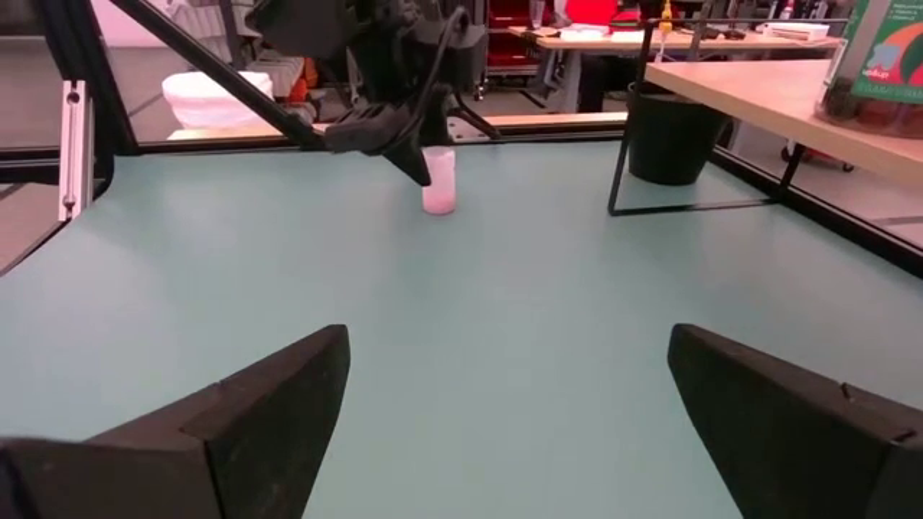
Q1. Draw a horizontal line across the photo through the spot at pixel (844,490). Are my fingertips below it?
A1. no

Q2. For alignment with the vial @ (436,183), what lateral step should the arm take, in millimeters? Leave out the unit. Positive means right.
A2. -38

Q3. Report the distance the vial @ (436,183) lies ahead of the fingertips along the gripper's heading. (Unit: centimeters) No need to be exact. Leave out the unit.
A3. 35

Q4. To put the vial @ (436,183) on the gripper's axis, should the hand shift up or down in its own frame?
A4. down

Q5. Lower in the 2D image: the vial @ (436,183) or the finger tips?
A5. the finger tips

